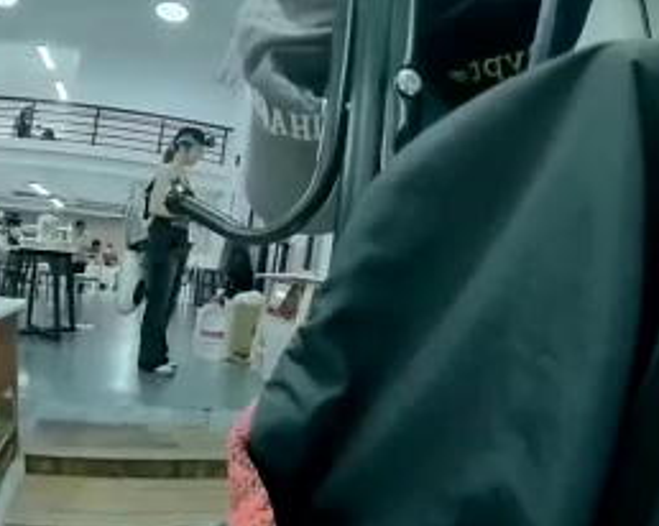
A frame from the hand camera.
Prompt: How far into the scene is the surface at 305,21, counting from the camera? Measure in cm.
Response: The camera is 24.1cm from the surface at 305,21.

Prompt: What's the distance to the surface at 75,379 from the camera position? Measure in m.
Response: It's 1.923m away.

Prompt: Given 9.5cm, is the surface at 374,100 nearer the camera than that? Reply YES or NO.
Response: NO.

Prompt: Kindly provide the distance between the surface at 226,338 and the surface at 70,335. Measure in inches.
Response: My estimate is 53.8in.

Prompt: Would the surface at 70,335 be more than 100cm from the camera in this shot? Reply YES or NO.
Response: YES.

